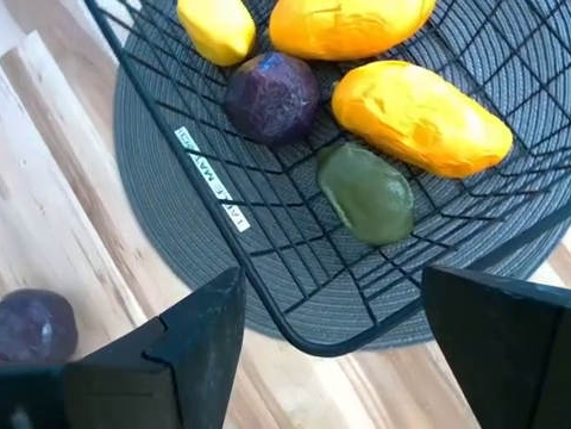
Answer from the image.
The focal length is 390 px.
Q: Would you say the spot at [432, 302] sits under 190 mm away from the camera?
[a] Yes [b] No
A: a
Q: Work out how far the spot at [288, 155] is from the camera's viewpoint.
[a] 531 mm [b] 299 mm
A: b
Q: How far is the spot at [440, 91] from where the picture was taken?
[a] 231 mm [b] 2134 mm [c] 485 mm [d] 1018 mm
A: a
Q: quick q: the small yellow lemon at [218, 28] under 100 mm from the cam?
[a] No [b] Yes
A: a
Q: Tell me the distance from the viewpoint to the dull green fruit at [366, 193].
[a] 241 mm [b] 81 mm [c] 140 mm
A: a
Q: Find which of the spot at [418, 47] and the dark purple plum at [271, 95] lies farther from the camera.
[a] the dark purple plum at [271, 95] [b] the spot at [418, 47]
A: b
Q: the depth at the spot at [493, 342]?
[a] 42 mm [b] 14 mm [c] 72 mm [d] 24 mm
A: c
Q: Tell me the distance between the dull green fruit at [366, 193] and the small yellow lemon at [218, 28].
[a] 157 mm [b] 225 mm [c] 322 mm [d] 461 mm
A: a
